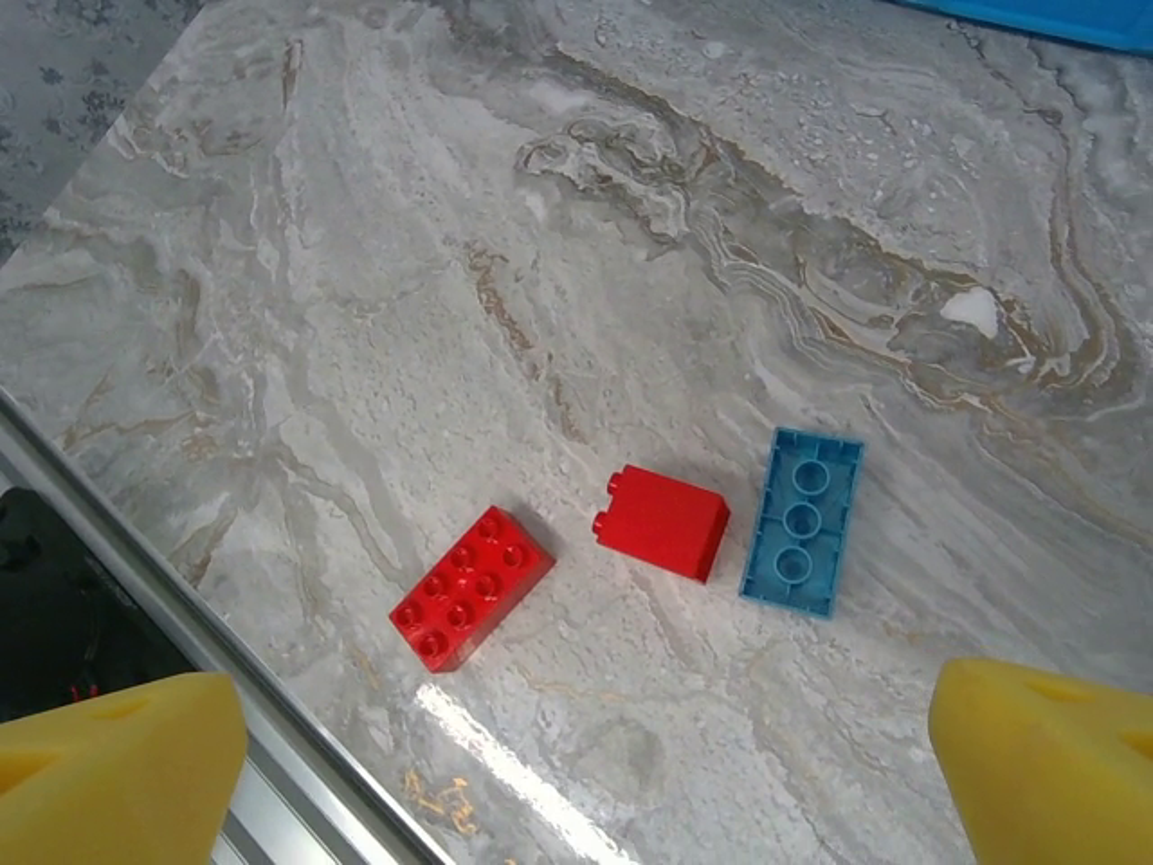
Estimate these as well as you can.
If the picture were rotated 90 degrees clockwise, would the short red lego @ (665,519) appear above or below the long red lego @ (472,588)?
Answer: below
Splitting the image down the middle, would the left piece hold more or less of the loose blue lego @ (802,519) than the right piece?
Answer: less
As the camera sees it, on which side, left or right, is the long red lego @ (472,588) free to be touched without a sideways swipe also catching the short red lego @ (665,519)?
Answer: left
